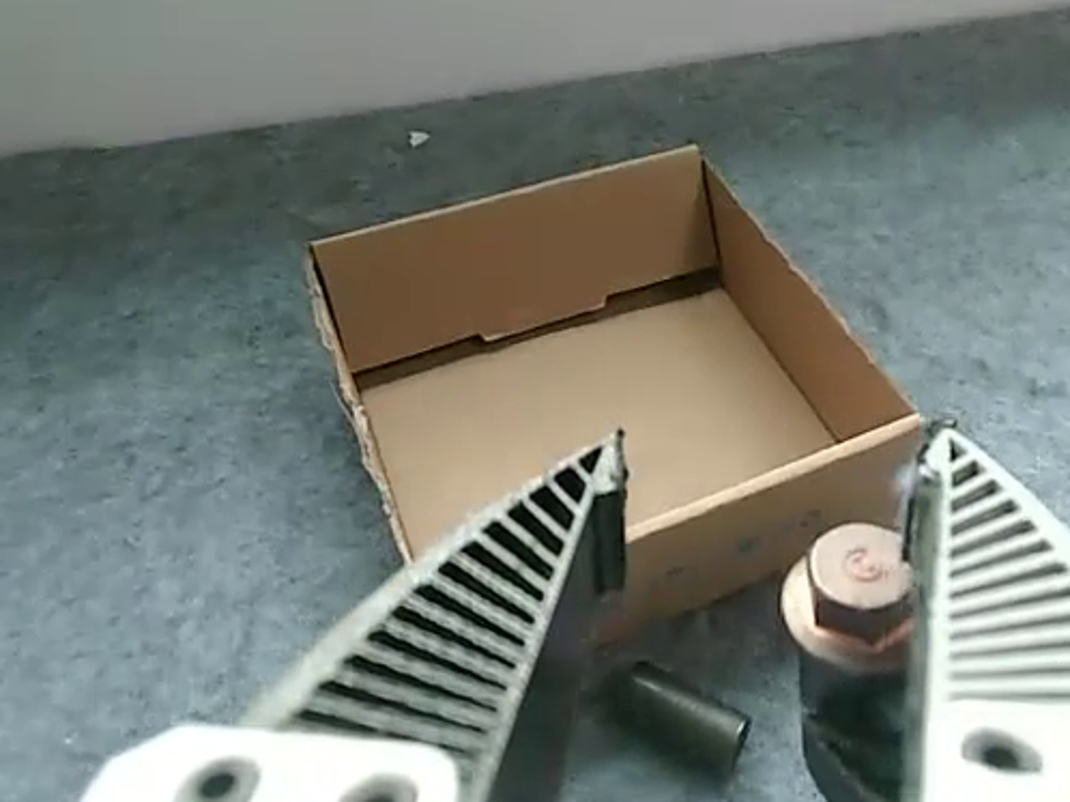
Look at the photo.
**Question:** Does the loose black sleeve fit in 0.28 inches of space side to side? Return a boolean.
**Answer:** false

